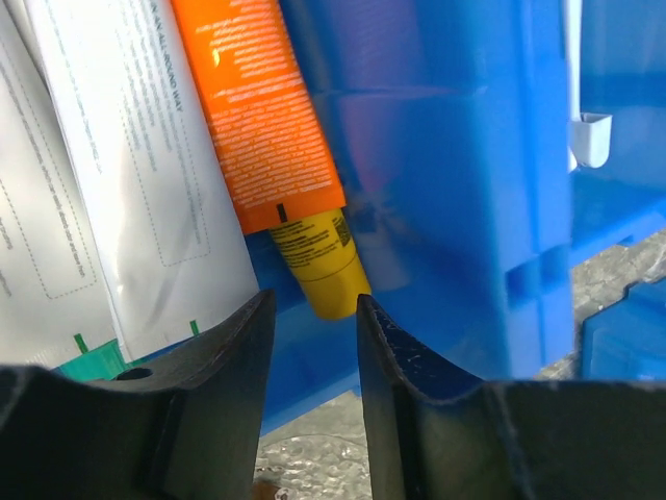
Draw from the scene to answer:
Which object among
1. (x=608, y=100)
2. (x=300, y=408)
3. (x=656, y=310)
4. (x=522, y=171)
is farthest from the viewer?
(x=656, y=310)

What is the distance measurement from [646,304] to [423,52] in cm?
30.6

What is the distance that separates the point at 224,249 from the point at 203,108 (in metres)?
0.04

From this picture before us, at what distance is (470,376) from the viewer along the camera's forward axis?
76 mm

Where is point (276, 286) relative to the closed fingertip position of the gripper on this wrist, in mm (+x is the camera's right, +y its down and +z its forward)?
(-20, -2, 38)

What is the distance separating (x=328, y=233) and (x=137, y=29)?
8.3 cm

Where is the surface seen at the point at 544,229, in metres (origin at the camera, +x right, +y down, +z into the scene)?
(0.048, -0.005, 0.091)

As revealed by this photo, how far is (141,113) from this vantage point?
11.2 centimetres

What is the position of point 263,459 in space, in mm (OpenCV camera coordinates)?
(-39, 119, 232)

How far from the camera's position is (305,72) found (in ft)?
0.43

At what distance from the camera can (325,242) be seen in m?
0.15

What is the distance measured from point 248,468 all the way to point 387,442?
55 mm

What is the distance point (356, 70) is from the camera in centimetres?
10.6

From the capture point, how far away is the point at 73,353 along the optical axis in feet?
0.41

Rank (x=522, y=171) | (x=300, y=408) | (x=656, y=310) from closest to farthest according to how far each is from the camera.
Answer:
(x=522, y=171)
(x=300, y=408)
(x=656, y=310)

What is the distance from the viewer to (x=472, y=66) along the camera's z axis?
0.07 m

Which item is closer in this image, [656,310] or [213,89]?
[213,89]

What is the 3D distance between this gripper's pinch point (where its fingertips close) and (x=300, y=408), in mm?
43

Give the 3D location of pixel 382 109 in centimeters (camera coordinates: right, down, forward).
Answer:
(1.3, -3.6, 10.3)

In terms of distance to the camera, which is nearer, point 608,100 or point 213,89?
point 213,89

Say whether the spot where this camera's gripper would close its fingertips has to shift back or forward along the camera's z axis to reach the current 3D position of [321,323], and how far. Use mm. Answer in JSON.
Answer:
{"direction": "forward", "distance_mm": 32}

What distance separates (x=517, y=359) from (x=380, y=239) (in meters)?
0.06

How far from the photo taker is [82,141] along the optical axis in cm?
10.8

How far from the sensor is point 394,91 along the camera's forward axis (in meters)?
0.10

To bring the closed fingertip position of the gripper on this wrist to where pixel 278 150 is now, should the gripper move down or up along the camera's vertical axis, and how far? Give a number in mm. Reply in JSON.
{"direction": "up", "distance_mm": 50}

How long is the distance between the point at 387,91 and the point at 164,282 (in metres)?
0.08

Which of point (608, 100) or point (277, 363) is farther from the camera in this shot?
point (608, 100)
